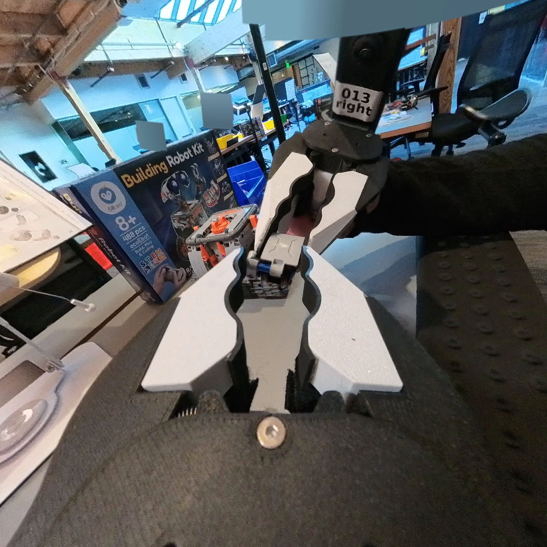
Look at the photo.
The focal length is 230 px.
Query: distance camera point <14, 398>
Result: 33.8cm.
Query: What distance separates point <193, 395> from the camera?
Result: 6.3cm.
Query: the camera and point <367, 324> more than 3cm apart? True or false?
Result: True.
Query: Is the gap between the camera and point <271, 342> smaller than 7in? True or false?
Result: False.
